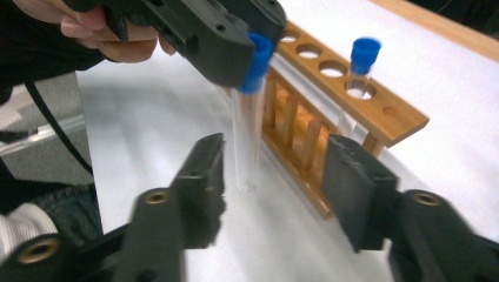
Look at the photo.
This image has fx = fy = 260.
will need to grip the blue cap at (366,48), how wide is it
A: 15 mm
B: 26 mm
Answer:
A: 15 mm
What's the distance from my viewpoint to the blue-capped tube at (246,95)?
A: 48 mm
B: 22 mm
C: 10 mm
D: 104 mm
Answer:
D: 104 mm
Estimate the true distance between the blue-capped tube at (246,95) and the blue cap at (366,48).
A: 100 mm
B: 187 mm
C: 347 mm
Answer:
A: 100 mm
